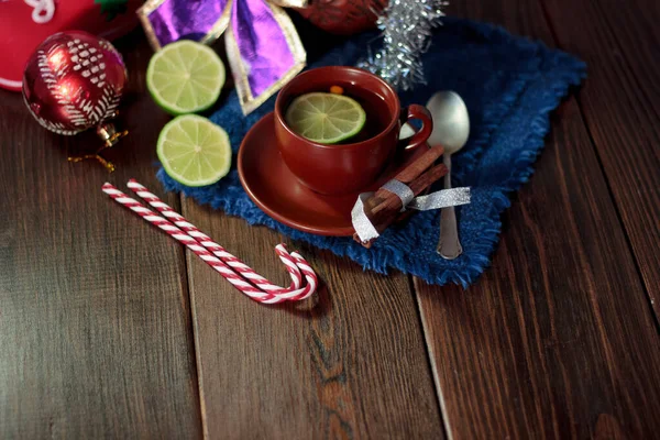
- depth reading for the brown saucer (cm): 68.2
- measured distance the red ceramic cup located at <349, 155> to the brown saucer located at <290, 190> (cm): 6.2
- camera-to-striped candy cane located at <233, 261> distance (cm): 65.6
